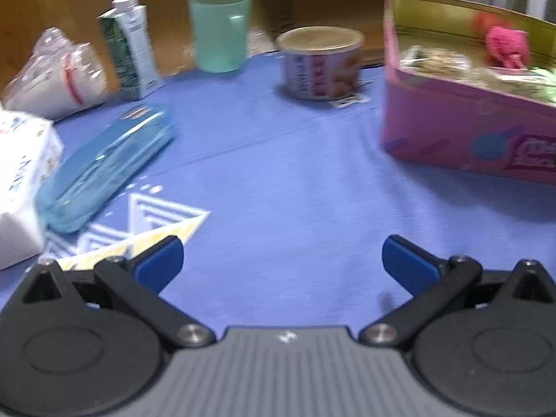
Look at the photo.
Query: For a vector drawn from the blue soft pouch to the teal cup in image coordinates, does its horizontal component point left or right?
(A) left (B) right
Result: B
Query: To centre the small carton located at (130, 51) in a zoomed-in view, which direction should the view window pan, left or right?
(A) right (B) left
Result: B
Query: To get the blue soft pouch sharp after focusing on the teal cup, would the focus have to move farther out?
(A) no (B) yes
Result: A
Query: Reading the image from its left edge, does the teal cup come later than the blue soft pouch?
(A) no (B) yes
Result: B
